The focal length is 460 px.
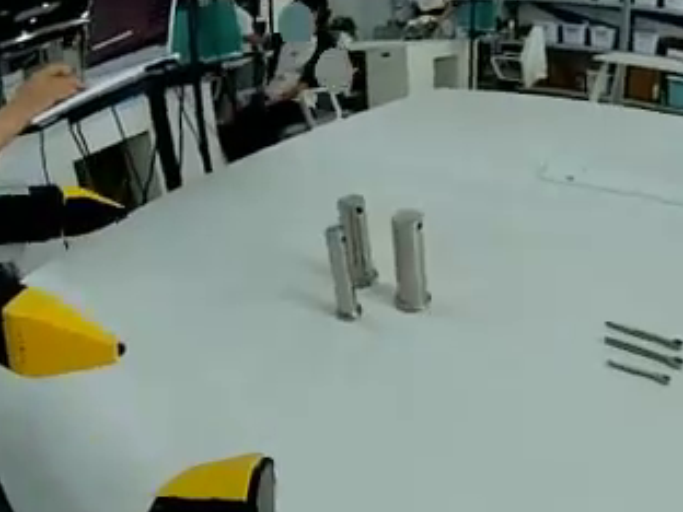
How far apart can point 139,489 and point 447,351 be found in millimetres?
198

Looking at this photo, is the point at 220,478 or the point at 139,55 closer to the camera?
the point at 220,478

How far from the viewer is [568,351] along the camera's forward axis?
24.6cm

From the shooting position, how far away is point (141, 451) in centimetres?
23.0

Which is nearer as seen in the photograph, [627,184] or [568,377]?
[568,377]

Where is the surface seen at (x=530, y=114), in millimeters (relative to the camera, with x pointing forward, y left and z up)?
(830, -362, 284)

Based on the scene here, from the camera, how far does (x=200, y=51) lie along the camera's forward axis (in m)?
1.68

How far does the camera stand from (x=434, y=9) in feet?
13.61

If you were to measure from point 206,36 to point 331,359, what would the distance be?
176.0 cm

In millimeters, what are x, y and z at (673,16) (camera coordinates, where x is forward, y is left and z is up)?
(3436, -3246, 2611)

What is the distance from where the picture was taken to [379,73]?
3.52m

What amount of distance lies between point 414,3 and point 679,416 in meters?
5.06

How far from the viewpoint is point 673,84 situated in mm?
3525

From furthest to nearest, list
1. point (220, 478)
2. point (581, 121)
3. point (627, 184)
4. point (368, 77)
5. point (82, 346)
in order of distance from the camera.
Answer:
point (368, 77) → point (581, 121) → point (627, 184) → point (82, 346) → point (220, 478)

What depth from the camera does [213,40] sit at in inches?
65.94

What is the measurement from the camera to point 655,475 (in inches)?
6.18

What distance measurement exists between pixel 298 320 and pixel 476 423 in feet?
0.49

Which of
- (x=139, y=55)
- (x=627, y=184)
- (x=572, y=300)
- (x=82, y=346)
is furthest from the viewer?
(x=139, y=55)

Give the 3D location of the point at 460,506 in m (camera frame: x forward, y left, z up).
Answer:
(0.174, -0.045, -0.108)

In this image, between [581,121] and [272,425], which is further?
[581,121]

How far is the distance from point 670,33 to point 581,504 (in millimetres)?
5259

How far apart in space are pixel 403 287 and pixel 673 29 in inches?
203.80

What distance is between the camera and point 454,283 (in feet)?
1.09
